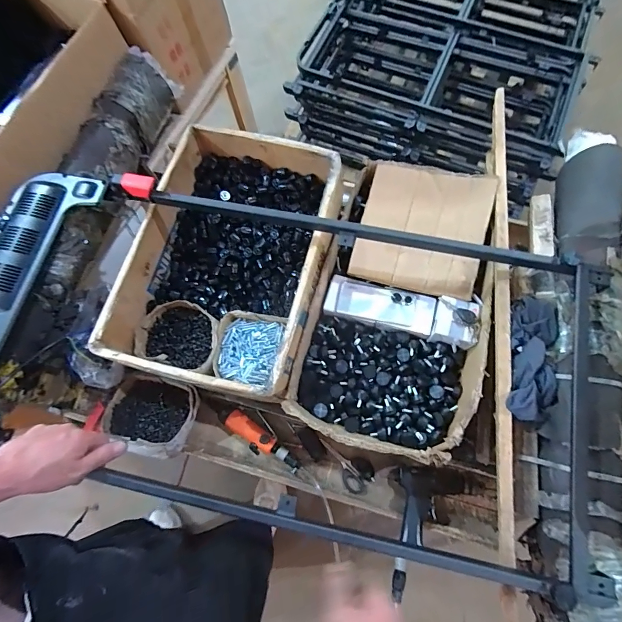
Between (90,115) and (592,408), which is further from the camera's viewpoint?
(90,115)

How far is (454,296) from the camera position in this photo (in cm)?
69.9

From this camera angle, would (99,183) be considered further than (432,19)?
No

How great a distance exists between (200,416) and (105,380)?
8.03 inches

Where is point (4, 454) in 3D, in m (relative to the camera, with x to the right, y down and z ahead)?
(-0.402, 0.189, 0.509)

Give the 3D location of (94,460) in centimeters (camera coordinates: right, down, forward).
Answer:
(-30.9, 21.4, 54.3)

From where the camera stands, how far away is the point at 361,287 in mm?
759

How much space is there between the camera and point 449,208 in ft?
2.399

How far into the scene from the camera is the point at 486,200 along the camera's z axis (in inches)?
27.64

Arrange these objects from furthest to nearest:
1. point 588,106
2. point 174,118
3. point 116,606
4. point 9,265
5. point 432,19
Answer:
point 588,106
point 432,19
point 174,118
point 9,265
point 116,606

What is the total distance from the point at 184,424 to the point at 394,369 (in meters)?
0.433

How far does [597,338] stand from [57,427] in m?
0.853

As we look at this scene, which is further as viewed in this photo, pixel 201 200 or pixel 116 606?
pixel 201 200

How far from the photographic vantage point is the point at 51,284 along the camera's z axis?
0.733 m

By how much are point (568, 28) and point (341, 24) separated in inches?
41.28

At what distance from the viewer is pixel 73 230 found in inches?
29.59

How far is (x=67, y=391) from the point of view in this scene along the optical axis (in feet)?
2.814

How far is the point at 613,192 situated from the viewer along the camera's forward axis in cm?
65.4

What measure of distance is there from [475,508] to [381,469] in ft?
0.670

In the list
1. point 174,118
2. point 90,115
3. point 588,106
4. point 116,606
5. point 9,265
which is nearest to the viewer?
point 116,606

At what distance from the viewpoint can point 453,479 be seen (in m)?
0.716

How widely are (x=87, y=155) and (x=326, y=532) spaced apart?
0.852 meters

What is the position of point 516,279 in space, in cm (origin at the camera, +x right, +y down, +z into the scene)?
(39.8, -6.1, 66.8)
